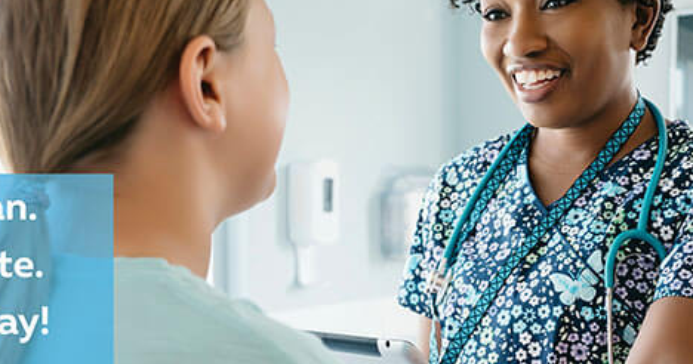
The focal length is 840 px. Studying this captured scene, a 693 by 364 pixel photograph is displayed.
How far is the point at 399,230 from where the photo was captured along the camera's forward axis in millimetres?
2809

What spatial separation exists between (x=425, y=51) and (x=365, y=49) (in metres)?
0.38

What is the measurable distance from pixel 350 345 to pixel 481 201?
477 millimetres

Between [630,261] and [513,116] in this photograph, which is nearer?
[630,261]

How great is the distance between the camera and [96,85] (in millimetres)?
539

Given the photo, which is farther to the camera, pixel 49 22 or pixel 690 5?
pixel 690 5

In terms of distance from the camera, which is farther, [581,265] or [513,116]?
[513,116]

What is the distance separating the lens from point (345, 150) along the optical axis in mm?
2627

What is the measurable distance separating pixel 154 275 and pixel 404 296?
2.78ft

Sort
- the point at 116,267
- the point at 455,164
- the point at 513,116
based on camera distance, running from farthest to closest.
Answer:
the point at 513,116
the point at 455,164
the point at 116,267

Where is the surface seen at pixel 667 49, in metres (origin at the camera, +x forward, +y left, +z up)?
(2.76, -1.03, 0.43)

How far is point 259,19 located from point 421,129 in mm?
2390

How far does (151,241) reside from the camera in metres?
0.56

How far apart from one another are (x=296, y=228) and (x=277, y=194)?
0.37ft

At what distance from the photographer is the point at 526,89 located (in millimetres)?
1123

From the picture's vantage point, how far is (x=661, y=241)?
1.04m

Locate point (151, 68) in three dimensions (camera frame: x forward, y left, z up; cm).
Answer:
(55, 13, 8)

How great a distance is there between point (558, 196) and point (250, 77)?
665 mm

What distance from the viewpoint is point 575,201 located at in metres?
1.13

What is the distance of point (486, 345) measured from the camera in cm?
111

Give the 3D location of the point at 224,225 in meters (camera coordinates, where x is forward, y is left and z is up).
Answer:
(2.29, 0.33, -0.12)

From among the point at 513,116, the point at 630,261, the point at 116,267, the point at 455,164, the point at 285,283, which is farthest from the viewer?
the point at 513,116

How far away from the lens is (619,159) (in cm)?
113
